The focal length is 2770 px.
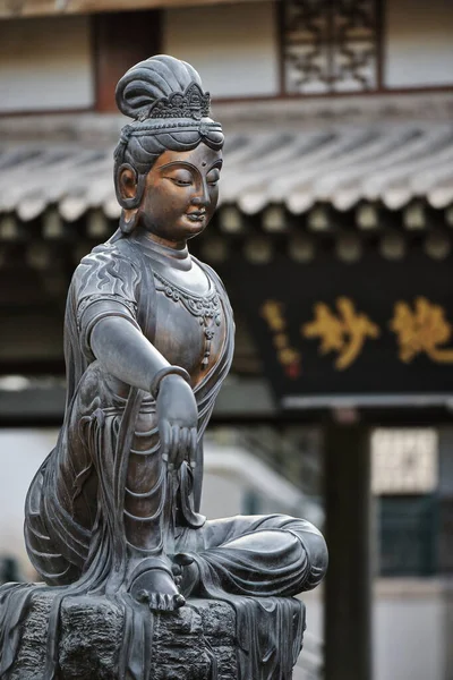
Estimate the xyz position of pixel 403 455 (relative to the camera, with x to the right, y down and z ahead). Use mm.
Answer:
(1680, 1090, 26240)

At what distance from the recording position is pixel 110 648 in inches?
255

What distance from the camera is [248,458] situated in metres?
27.5

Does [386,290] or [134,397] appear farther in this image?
[386,290]

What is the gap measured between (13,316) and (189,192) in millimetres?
7859

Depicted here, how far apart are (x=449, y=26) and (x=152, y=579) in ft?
24.2

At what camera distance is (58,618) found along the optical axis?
6.59m

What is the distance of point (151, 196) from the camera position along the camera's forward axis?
6929 millimetres

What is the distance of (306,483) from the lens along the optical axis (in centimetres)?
2828

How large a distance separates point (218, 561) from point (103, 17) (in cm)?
744

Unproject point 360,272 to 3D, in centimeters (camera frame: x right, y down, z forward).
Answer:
(64, -32, 1313)

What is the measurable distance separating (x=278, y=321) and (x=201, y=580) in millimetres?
6943

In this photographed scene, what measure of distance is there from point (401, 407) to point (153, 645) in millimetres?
7086

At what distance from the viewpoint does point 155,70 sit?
270 inches

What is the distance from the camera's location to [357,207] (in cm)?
1222

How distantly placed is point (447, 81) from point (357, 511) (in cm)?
227

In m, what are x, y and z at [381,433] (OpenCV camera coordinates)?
(1.50, 0.91, 26.88)

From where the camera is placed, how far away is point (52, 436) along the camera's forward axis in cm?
2763

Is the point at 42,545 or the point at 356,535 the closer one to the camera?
the point at 42,545

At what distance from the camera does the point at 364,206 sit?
1216cm

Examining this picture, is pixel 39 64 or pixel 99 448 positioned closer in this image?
pixel 99 448
